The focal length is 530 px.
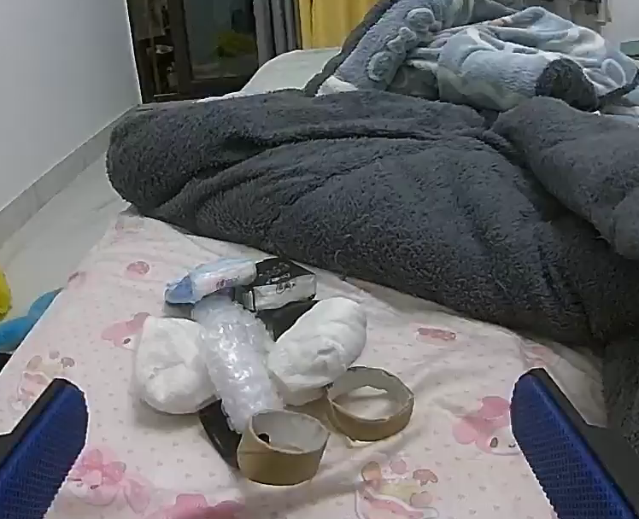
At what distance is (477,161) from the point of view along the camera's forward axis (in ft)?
1.491

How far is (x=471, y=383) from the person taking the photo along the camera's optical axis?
1.100ft

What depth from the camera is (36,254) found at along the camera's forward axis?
1.433 metres

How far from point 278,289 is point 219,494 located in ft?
0.583

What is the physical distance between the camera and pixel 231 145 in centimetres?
52.7

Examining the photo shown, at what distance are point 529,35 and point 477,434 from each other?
63.2 cm

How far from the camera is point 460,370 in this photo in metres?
0.341

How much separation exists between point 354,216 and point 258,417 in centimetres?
21.5

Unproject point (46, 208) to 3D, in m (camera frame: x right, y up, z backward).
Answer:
(-0.979, 0.172, -1.703)

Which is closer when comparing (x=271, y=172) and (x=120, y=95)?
(x=271, y=172)

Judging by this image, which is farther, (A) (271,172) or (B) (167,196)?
(B) (167,196)

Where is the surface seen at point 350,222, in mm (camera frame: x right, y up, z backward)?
(26, 31, -440)

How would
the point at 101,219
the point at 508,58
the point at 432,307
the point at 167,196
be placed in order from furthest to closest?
the point at 101,219 → the point at 508,58 → the point at 167,196 → the point at 432,307

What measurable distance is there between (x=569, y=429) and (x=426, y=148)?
437mm

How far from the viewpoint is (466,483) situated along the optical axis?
273mm

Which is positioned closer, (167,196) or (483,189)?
(483,189)

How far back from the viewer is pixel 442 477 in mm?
278

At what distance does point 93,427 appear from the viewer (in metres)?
0.310

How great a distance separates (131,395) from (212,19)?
8.311ft

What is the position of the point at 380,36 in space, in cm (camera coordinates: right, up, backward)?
(9.0, 31.9, -70.3)

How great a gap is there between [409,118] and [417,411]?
0.398 metres

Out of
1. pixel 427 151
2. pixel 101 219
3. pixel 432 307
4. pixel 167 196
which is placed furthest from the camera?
pixel 101 219

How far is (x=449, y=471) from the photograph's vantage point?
0.923 ft
